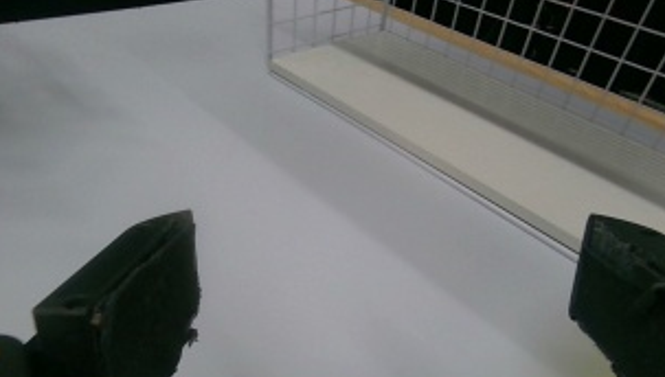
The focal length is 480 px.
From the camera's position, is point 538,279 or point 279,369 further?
point 538,279

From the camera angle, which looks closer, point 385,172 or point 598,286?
point 598,286

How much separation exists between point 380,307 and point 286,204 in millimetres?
94

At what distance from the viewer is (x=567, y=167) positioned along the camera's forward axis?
0.340 metres

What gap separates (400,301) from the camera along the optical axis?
24.6 centimetres

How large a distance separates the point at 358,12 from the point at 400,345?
49.3cm

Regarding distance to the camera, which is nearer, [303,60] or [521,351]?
[521,351]

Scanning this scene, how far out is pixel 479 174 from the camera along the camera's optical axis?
0.324 meters

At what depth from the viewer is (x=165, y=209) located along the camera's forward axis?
0.286 metres

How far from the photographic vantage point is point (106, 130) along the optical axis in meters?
0.348

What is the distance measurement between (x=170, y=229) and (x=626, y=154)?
37.8cm

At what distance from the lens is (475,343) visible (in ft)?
0.749

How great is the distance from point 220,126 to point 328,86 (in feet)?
0.321

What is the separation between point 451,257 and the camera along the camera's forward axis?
276mm

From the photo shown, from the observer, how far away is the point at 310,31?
0.543m

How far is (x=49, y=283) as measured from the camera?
23.3 cm

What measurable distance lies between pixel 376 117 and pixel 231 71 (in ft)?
0.511

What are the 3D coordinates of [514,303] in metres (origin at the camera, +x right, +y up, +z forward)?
(0.098, -0.062, 0.252)

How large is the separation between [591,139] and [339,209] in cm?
22.0

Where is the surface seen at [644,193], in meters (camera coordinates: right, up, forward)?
(0.212, -0.004, 0.321)

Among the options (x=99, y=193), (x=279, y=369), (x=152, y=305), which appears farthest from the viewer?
(x=99, y=193)

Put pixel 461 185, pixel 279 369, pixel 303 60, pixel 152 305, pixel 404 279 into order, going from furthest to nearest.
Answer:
1. pixel 303 60
2. pixel 461 185
3. pixel 404 279
4. pixel 279 369
5. pixel 152 305

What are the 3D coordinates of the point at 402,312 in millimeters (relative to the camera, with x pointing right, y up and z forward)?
(36, -63, 240)
